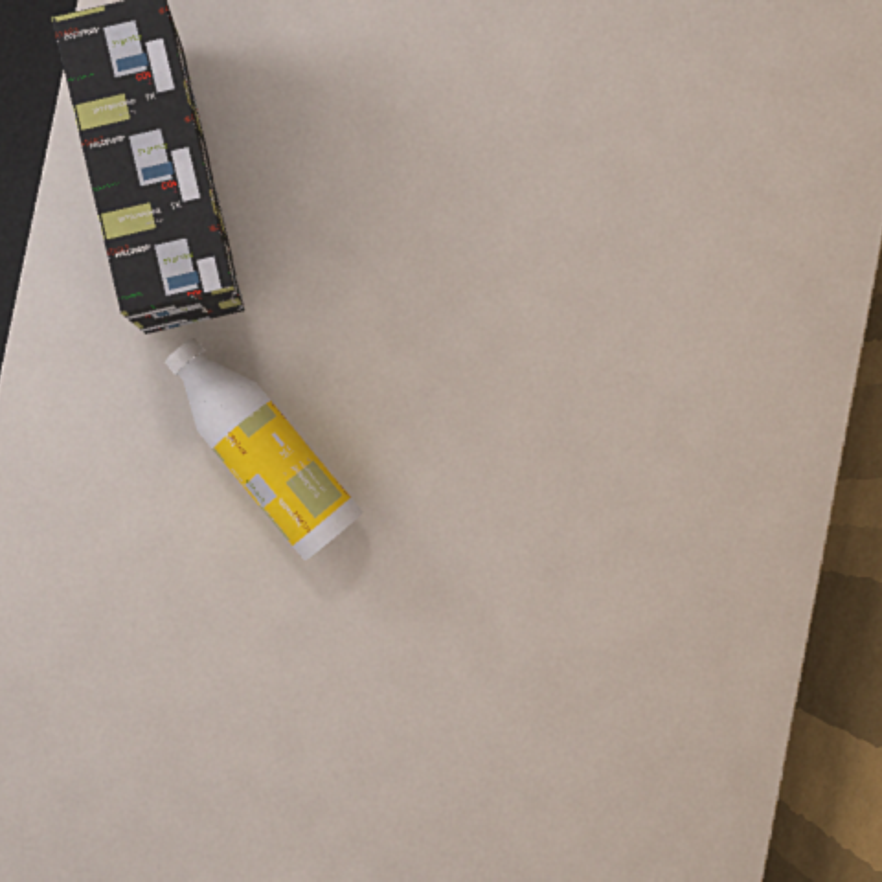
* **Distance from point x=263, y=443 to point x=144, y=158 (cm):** 22.6
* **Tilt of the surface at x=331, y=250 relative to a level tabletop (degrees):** 0
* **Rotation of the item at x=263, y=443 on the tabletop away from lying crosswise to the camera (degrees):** 50
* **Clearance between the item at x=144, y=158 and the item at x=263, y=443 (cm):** 1.5
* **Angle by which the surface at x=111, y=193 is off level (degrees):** 0
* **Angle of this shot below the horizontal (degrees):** 85
